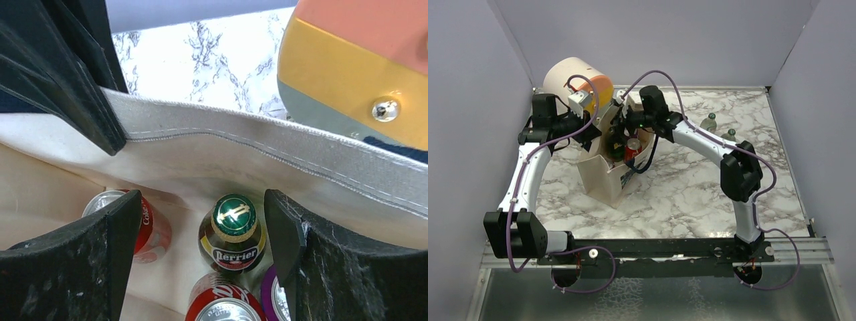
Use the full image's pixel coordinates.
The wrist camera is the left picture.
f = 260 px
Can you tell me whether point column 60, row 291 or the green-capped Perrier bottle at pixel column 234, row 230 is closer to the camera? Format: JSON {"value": "point column 60, row 291"}
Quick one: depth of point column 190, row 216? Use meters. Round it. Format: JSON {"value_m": 0.34}
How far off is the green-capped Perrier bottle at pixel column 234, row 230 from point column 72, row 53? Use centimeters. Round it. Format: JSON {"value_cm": 11}
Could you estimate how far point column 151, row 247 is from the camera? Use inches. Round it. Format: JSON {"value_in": 10}
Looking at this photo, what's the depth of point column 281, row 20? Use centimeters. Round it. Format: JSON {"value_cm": 47}
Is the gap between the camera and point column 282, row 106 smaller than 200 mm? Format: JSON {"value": false}
